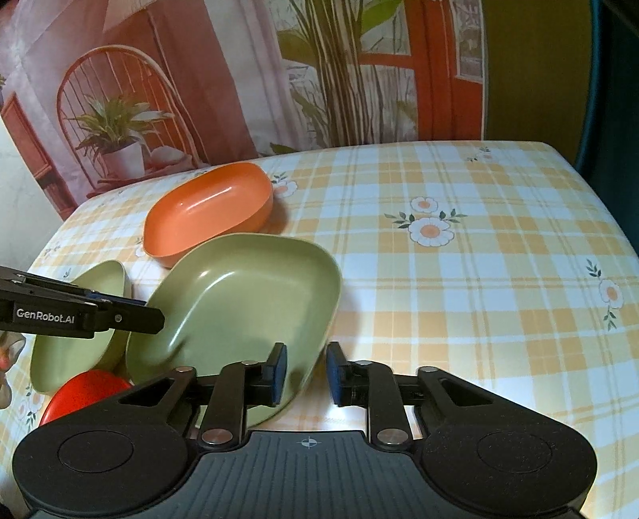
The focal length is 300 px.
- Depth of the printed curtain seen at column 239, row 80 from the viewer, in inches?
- 15.8 in or so.
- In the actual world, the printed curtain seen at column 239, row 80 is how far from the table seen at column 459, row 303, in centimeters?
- They're about 46.1 cm apart.
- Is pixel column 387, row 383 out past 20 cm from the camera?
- no
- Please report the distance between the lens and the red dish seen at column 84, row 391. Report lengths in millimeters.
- Depth: 147 mm.
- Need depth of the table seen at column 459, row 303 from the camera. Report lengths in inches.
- Around 7.5 in.
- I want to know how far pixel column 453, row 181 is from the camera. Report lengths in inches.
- The camera is 11.2 in from pixel column 453, row 181.
